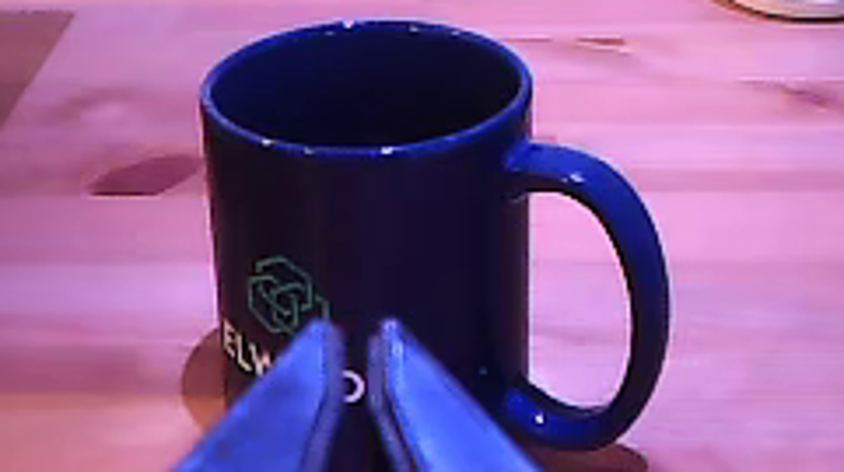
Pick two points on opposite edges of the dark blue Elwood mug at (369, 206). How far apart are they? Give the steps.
Actual size ~ 11.0 cm
Edge pixels: (207, 167), (666, 279)
Apparent size = sqrt((666 - 207)**2 + (279 - 167)**2) = 472 px
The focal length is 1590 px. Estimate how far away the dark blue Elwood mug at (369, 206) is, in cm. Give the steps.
Depth = focal length * actual size / apparent size = 1590 * 11.0 / 472 = 37.1 cm
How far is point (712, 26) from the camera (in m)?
0.703
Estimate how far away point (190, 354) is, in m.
0.460
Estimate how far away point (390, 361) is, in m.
0.121
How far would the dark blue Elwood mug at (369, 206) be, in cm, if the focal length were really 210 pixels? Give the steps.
Depth = focal length * actual size / apparent size = 210 * 11.0 / 472 = 4.9 cm
